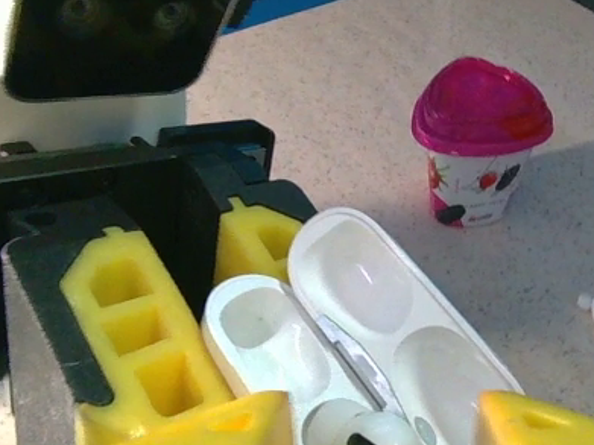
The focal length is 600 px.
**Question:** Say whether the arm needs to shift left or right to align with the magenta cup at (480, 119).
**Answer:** right

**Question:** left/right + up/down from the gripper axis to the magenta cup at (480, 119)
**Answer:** 2.8 in to the right / 2.4 in down

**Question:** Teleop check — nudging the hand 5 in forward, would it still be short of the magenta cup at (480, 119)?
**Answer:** yes

